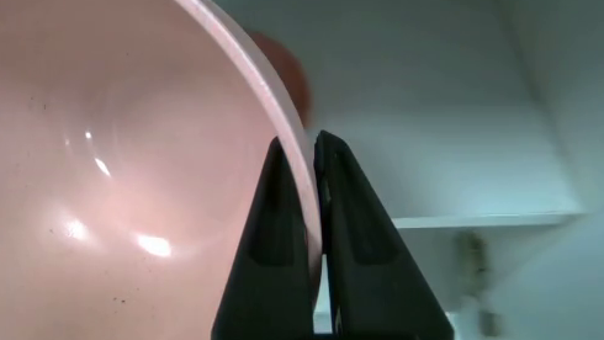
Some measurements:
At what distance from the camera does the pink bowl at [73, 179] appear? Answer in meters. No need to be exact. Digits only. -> 0.15
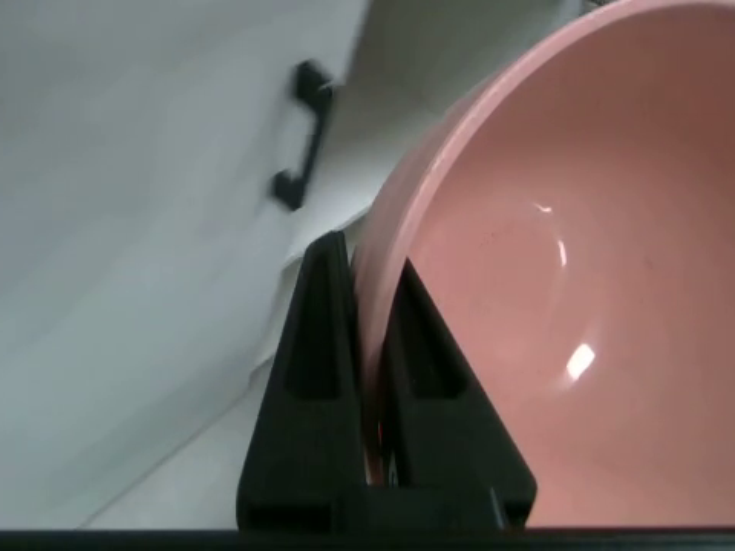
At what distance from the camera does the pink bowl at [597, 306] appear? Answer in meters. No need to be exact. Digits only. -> 0.17
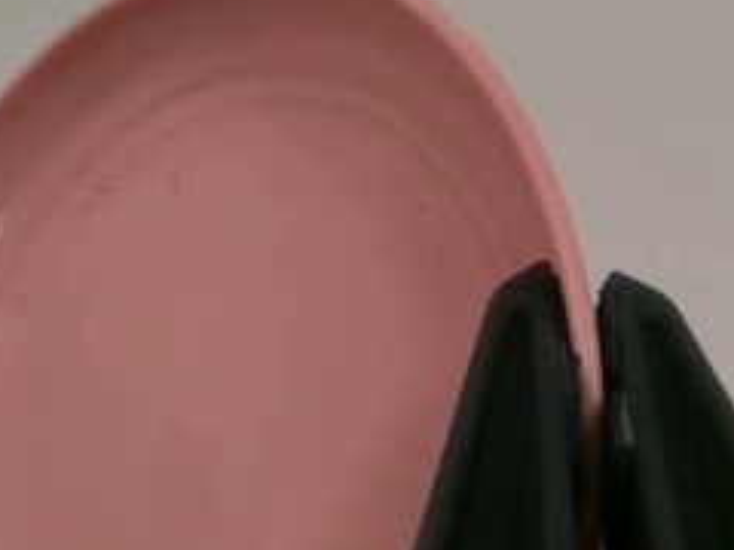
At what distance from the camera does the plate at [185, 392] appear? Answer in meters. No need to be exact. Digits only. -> 0.18
